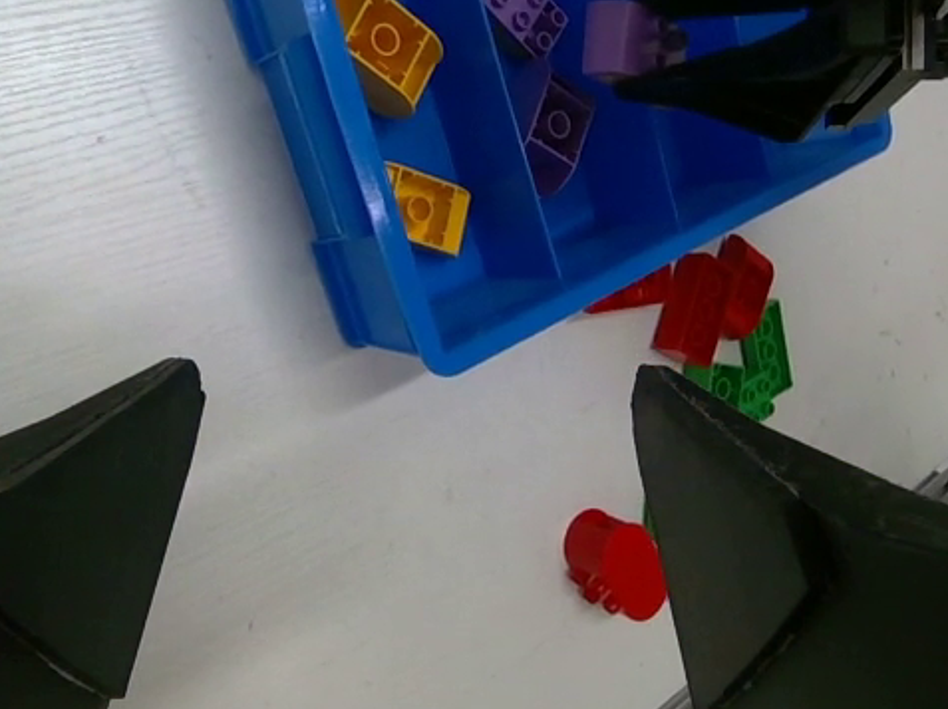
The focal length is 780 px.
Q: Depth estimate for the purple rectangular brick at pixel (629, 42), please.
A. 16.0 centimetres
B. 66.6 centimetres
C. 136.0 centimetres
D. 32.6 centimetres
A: D
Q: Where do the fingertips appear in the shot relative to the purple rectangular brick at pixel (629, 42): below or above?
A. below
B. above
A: A
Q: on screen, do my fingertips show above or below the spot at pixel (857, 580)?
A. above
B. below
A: A
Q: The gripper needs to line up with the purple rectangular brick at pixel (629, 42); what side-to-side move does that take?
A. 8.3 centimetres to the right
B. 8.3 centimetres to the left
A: A
